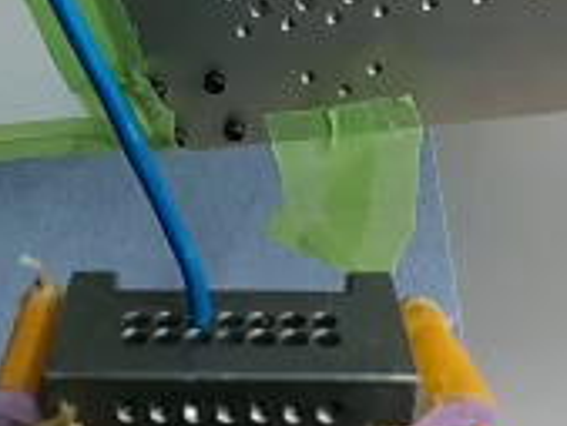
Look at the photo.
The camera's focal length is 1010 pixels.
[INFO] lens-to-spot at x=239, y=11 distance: 17 inches
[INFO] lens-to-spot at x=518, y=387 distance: 29 inches
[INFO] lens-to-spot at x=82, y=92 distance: 19 inches
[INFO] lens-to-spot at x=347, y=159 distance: 19 inches
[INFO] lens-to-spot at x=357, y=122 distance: 19 inches
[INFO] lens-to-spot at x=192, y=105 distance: 19 inches
